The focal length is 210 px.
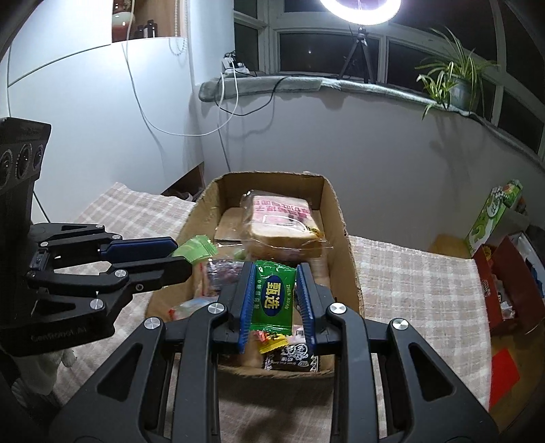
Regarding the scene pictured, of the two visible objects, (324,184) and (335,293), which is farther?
(324,184)

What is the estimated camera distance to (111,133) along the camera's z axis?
387 millimetres

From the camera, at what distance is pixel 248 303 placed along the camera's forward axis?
0.279 ft

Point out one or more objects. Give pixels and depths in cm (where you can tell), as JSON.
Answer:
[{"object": "dark green candy packet", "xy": [273, 299], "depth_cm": 10.9}, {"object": "light green packet", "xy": [195, 247], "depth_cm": 13.5}, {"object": "potted plant", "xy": [452, 82]}, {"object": "ring light", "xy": [359, 13]}]

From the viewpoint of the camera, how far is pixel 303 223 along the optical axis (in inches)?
9.32

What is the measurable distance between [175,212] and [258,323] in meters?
0.289

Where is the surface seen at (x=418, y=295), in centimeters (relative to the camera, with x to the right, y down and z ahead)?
(17.5, 9.7, 19.5)

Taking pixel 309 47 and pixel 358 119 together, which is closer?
pixel 358 119

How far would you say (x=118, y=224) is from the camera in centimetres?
31.2

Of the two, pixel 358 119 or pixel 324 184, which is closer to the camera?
pixel 324 184

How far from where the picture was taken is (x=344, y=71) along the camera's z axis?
0.492 m

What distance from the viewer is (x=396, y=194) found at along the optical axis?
58.1 cm

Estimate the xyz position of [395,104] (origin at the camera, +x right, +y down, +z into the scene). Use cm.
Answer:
(32.4, -29.5, 43.5)

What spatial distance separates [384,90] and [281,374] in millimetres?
608

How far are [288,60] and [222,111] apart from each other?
32.16 inches

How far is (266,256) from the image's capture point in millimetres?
216

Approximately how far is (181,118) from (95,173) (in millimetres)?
354

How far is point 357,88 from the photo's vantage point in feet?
1.476
